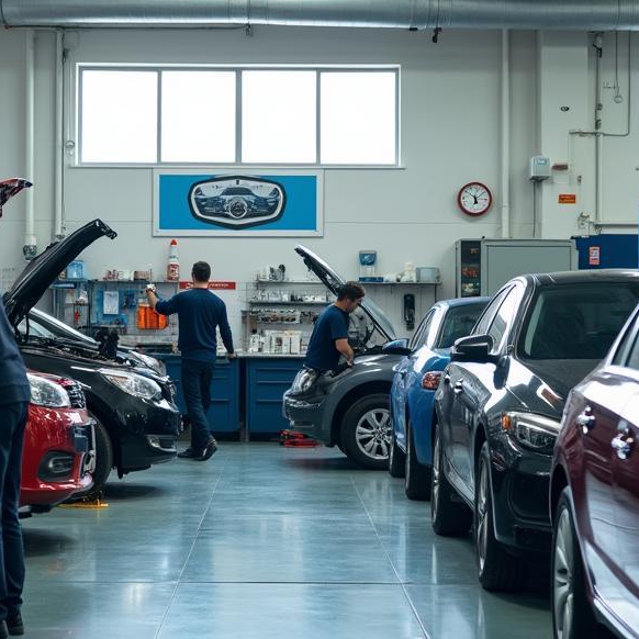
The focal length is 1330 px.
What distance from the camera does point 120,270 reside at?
16.8m

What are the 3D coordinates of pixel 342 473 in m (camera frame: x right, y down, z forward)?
(0.20, 1.38, 11.82)

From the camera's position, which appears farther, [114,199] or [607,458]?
[114,199]

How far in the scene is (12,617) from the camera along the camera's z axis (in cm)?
522

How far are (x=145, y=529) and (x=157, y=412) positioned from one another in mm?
1190

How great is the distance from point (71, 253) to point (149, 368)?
2.95 m

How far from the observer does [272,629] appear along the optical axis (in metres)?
5.37

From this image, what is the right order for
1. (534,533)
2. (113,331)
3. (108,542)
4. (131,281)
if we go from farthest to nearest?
(131,281)
(113,331)
(108,542)
(534,533)

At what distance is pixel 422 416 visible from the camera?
9002 millimetres

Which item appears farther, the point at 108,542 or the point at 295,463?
the point at 295,463

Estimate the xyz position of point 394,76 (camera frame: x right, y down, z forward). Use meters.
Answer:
(0.97, -3.14, 17.25)

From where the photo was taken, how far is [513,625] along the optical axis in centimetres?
547

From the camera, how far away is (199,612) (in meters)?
5.72

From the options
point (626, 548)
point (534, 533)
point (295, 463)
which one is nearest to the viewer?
point (626, 548)

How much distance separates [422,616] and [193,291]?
7154mm

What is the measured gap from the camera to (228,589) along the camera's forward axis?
20.5 ft

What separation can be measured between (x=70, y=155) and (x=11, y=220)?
1.13m

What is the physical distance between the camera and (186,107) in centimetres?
1717

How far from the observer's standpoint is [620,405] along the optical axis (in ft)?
12.7

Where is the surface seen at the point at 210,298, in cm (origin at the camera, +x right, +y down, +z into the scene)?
(-103, -20, 1245)

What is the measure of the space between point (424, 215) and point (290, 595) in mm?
11343

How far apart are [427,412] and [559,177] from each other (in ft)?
28.6
